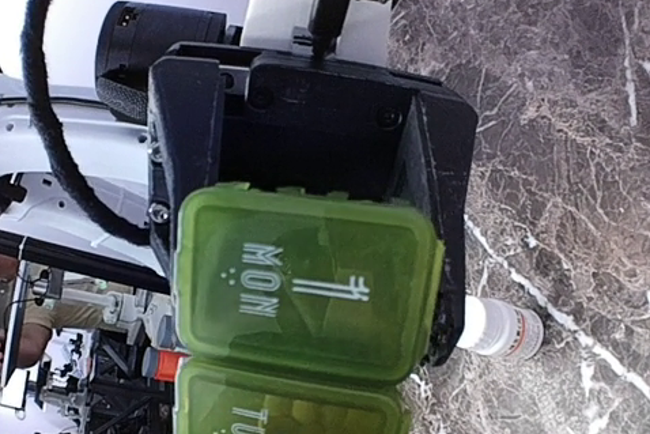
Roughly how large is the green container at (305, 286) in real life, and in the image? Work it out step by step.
Physical span ≈ 4.1 cm
Edges: (176, 269), (433, 302)
Span in pixels = √((433 - 176)² + (302 - 269)²) = 259 px
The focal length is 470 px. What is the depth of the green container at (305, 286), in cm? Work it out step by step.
Depth = focal length · physical span / span in pixels = 470 · 4.1 / 259 = 7.4 cm
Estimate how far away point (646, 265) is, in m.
0.19
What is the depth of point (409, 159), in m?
0.13
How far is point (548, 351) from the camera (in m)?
0.24
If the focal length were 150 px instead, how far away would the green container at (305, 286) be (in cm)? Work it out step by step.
Depth = focal length · physical span / span in pixels = 150 · 4.1 / 259 = 2.4 cm
